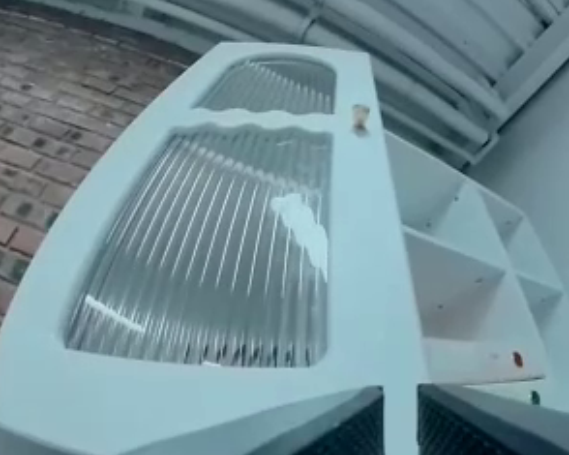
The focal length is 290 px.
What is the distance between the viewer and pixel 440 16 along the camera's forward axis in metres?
1.153

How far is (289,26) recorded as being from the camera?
3.322ft

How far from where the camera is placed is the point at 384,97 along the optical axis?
118.7cm

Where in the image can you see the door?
(213,241)

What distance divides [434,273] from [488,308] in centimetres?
16.0

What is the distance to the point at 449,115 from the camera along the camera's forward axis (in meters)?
1.129

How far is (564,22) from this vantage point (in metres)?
0.879

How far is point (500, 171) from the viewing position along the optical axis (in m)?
1.240

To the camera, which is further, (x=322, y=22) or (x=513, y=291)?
(x=322, y=22)

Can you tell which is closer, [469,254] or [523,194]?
[469,254]

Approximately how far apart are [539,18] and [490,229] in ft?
4.803

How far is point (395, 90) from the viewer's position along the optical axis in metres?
1.109

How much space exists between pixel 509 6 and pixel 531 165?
34.33 inches

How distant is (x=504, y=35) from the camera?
1110mm

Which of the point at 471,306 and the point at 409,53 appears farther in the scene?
the point at 409,53

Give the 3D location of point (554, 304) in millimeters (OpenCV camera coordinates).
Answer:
(714, 211, 545)

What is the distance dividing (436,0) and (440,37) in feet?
0.632

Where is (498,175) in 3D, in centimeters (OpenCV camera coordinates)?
(109.6, -30.5, 124.7)
